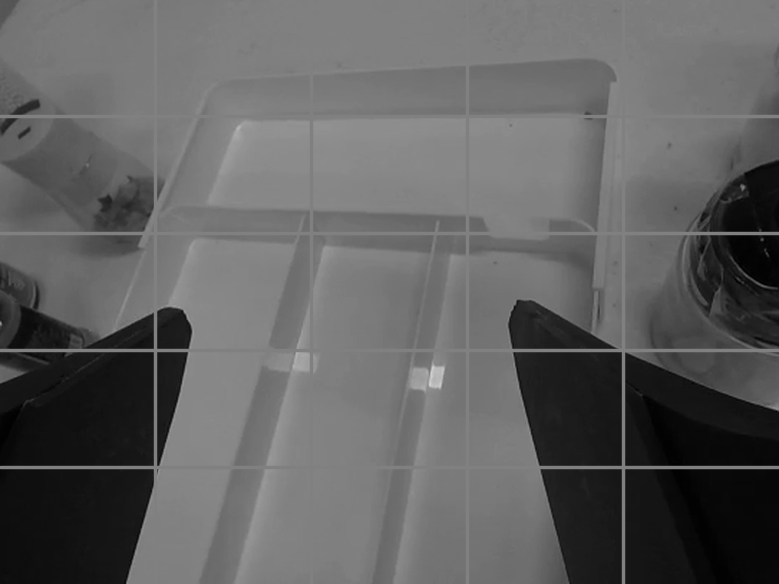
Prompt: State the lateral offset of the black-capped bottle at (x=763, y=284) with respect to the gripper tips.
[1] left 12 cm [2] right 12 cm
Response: [2] right 12 cm

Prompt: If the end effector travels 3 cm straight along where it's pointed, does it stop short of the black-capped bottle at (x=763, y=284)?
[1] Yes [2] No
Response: [2] No

